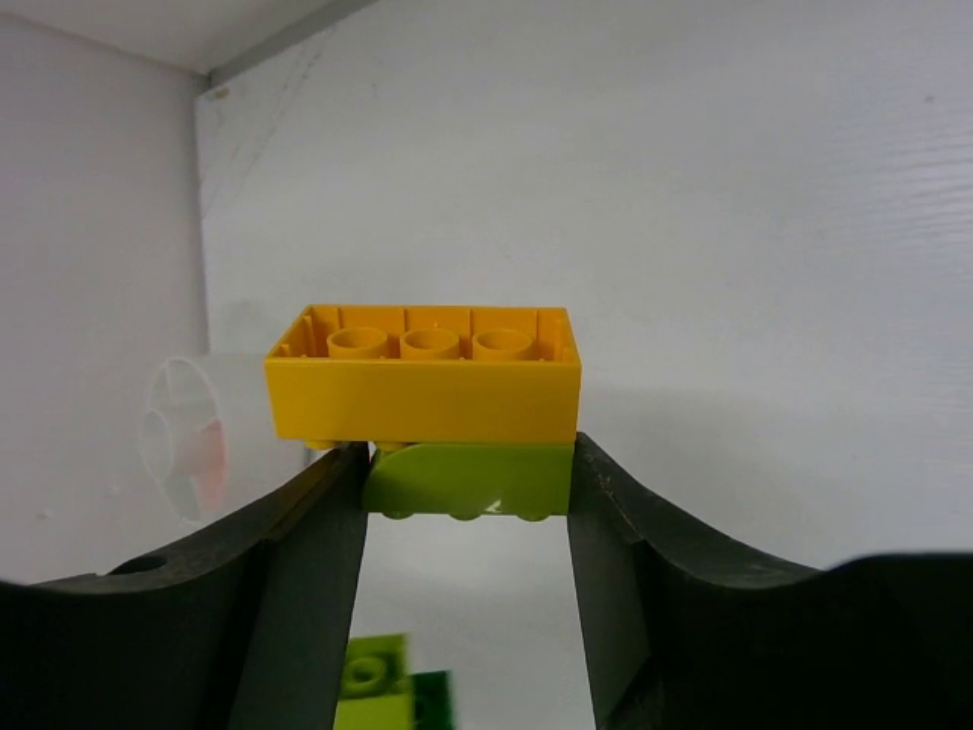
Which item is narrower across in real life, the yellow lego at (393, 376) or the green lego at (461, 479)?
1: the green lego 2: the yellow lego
1
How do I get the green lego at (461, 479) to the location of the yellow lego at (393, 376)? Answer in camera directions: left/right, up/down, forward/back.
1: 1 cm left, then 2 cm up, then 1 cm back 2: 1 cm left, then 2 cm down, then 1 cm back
1
